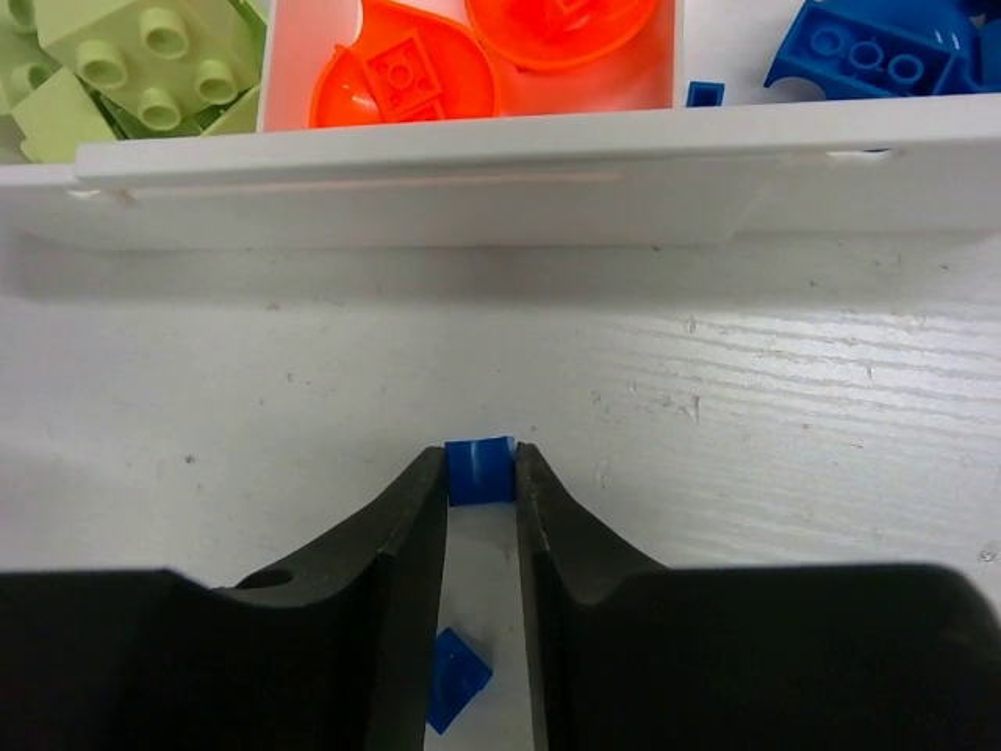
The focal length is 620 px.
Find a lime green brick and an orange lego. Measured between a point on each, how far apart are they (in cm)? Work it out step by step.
Lime green brick: at (57, 118), depth ≈ 15.0 cm
Orange lego: at (415, 66), depth ≈ 15.0 cm
Gap across the image ≈ 8.9 cm
Depth gap = 15.0 - 15.0 = 0.0 cm
Distance = √(gap across the image² + depth gap²) = √(8.9² + 0.0²) = 8.9 cm
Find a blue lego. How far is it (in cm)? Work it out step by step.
Position in the image: (480, 465)
Opposite edges: (479, 440), (483, 502)
Size in pixels = √((483 - 479)² + (502 - 440)²) = 62 px
Actual size ≈ 1.5 cm
Depth = focal length · actual size / size in pixels = 620 · 1.5 / 62 = 15.0 cm
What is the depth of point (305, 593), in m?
0.066
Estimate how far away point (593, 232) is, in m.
0.142
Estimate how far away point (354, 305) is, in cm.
16.8
